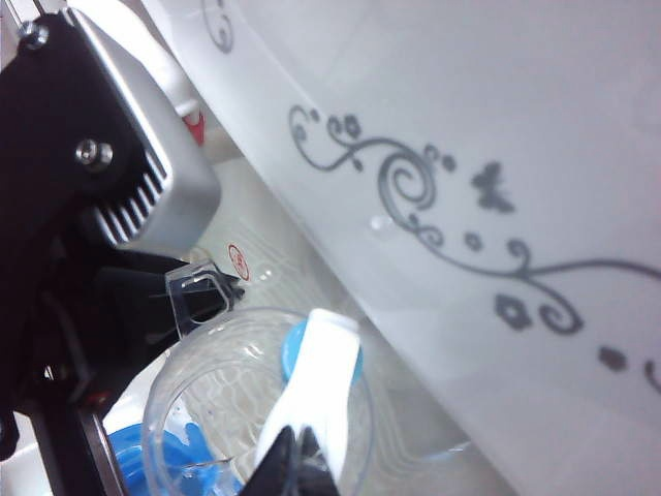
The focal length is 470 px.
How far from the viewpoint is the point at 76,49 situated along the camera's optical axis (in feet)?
0.368

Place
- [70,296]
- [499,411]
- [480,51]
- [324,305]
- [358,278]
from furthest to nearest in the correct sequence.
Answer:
[324,305] > [70,296] > [358,278] > [499,411] > [480,51]

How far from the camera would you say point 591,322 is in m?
0.064

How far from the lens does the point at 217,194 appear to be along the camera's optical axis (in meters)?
0.120

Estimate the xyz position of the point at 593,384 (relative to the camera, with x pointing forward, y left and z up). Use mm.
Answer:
(68, -37, -20)

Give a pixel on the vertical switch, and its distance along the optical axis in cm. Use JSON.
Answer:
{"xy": [315, 376], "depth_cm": 12.0}

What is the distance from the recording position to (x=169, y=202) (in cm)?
10.4

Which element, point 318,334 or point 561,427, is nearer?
point 561,427

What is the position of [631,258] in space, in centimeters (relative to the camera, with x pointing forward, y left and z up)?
(5.6, -3.5, -0.1)

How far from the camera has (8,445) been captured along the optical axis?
13.5 cm

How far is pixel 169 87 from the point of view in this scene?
0.540 ft

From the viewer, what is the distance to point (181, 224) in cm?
11.3

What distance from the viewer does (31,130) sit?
0.362 feet

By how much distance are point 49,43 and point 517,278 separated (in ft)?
0.392

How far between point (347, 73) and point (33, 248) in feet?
0.272

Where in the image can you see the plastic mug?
(258, 413)

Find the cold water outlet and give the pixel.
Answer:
(293, 357)

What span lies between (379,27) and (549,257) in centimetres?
4.3

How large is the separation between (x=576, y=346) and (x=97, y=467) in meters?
0.140

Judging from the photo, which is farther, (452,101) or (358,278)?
(358,278)
